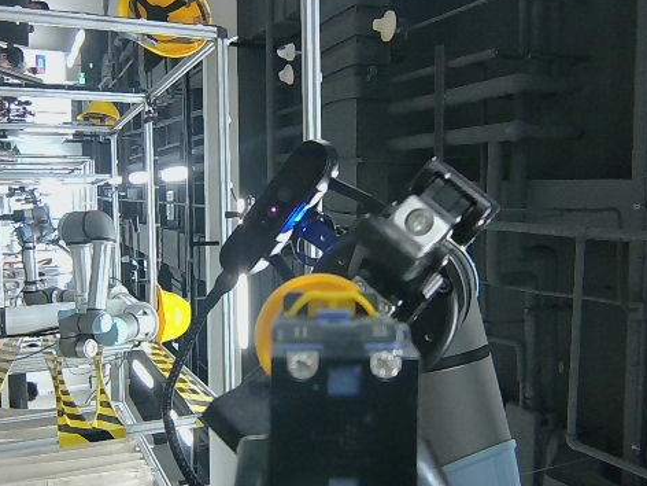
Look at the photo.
From the camera's viewpoint, is point 254,250 closer in than point 458,379?
Options: No | Yes
Yes

So is point 406,422 further from the camera than 7.2 centimeters, would you say?
Options: Yes | No
Yes

point 156,3 further from lens than point 92,305
Options: No | Yes
No

Please compute the straight-line distance between point 254,250 and point 406,422.
Options: 13.7 centimeters | 21.5 centimeters | 8.7 centimeters | 33.9 centimeters
21.5 centimeters

Estimate the camera's range to point 437,380.
Options: 41.2 centimeters | 22.8 centimeters
41.2 centimeters

